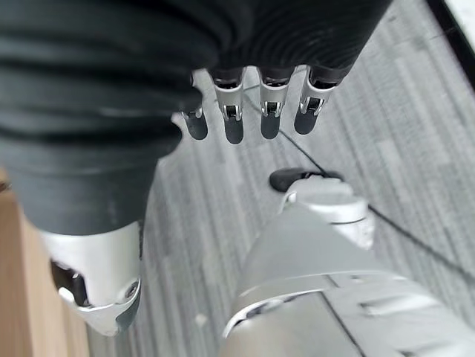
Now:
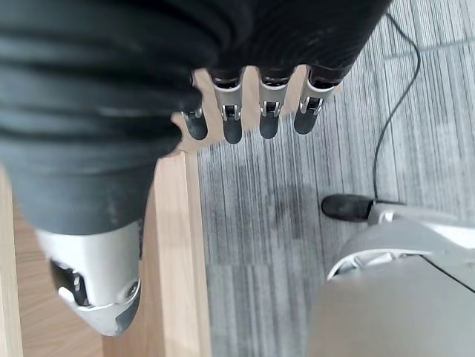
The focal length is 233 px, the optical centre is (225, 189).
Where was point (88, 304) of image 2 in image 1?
on the gripper
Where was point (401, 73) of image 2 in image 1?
hidden
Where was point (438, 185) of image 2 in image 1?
[268, 194]
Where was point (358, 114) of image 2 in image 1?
[206, 146]
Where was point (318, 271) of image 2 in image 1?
[190, 287]
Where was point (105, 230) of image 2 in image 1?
on the gripper
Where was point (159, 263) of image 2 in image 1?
[31, 312]
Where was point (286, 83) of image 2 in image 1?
on the gripper
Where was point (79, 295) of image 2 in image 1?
on the gripper
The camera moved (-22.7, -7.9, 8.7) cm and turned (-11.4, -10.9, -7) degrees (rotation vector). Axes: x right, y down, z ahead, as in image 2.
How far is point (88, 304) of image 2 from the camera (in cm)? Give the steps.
In image 1: it moves with the camera, so can't triangulate
Estimated depth ≈ 6.8 cm
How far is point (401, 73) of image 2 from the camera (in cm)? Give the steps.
In image 1: hidden, so can't triangulate
Estimated depth ≈ 54.5 cm
